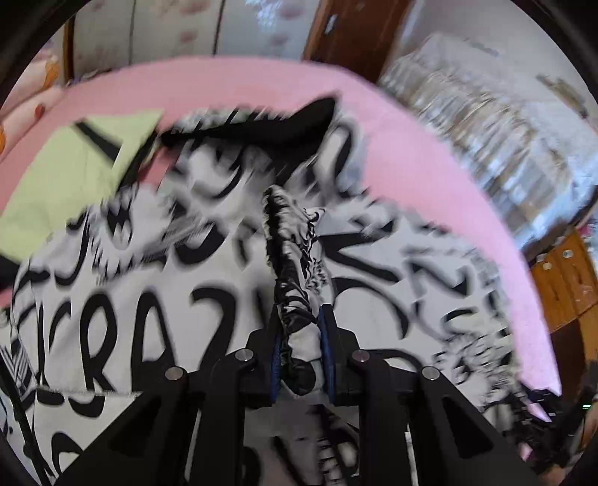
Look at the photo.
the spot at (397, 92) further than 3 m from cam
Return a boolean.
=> False
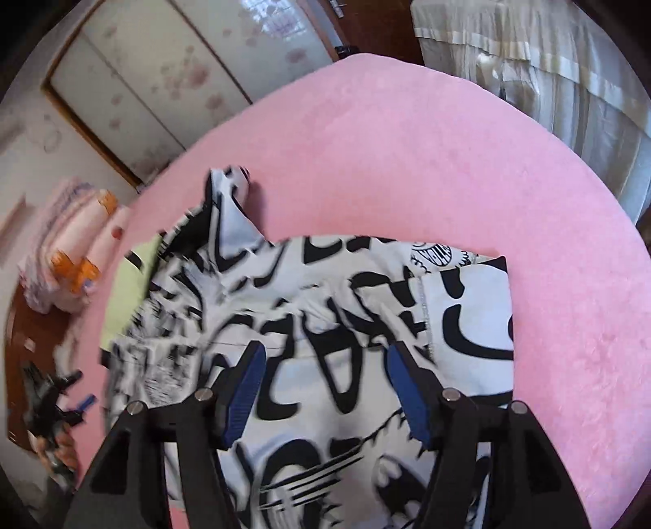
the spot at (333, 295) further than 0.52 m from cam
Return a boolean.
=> False
